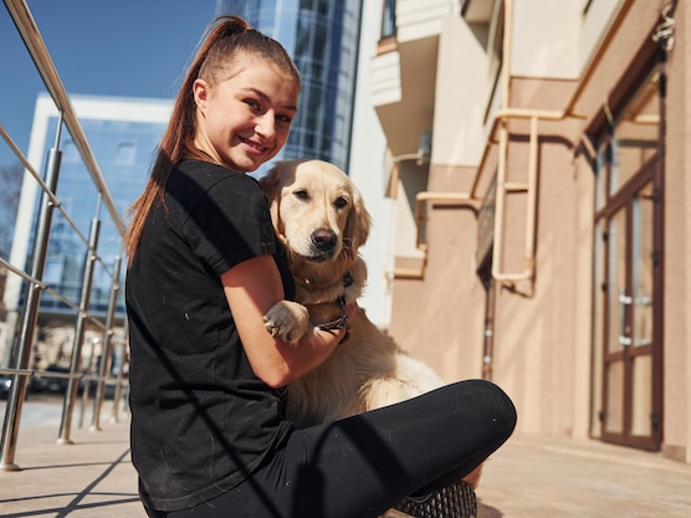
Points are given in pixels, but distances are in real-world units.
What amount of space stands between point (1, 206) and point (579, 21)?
679 inches

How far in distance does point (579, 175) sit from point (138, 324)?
598cm

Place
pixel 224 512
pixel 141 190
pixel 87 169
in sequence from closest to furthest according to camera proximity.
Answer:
1. pixel 224 512
2. pixel 141 190
3. pixel 87 169

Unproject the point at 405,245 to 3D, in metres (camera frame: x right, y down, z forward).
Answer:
(1.23, -0.28, 14.95)

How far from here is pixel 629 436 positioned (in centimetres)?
528

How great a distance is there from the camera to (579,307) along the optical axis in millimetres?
6541

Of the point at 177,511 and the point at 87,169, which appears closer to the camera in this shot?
the point at 177,511

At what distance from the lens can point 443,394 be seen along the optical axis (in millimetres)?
1506

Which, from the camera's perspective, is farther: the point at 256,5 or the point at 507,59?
the point at 256,5

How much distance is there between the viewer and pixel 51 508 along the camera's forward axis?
1976 mm

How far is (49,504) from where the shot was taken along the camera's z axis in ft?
6.66

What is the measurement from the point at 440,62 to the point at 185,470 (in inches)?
389

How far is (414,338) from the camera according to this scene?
44.2 ft

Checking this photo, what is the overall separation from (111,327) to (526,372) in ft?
12.3

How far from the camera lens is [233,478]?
4.44ft

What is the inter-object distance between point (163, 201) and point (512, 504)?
5.76ft

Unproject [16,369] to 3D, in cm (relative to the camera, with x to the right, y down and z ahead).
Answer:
(-115, 39, 258)

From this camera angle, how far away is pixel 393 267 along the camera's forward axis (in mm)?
14771

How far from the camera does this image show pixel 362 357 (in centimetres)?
202

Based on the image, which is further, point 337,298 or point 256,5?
point 256,5

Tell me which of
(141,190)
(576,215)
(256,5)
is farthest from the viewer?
(256,5)

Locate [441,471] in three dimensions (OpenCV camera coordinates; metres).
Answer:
(0.19, 0.43, 1.47)

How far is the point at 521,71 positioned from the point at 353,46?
3118 cm
